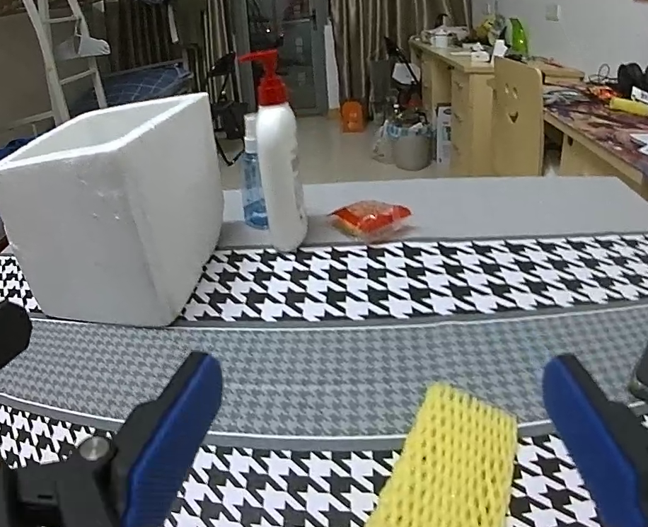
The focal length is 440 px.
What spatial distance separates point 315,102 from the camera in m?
3.883

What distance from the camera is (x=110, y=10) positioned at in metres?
3.259

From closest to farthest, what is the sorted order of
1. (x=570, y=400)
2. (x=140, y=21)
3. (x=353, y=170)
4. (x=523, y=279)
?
(x=570, y=400)
(x=523, y=279)
(x=353, y=170)
(x=140, y=21)

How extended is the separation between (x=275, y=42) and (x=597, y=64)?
2953 mm

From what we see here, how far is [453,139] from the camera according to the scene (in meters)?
2.058

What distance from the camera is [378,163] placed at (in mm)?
2746

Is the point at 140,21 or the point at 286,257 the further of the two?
the point at 140,21

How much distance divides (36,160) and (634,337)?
50.3 centimetres

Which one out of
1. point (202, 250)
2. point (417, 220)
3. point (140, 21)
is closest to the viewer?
point (202, 250)

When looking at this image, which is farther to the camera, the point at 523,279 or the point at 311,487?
the point at 523,279

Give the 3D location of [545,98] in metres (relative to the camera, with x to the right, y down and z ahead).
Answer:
(0.561, -0.422, 0.950)

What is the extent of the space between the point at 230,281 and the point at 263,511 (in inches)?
9.31

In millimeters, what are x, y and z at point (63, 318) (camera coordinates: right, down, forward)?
(-265, 58, 379)

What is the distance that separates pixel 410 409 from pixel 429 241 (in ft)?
0.701

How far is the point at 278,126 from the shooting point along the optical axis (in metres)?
0.383

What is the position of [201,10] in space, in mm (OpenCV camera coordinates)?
(-1131, -2155, 3208)

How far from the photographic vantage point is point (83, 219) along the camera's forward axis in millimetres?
304

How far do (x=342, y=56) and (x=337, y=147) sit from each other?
3.326ft

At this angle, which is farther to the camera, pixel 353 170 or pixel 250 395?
pixel 353 170

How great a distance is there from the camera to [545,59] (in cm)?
191.4

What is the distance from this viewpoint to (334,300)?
0.372m

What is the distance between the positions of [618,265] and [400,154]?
2.306 meters

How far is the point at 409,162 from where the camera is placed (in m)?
2.568
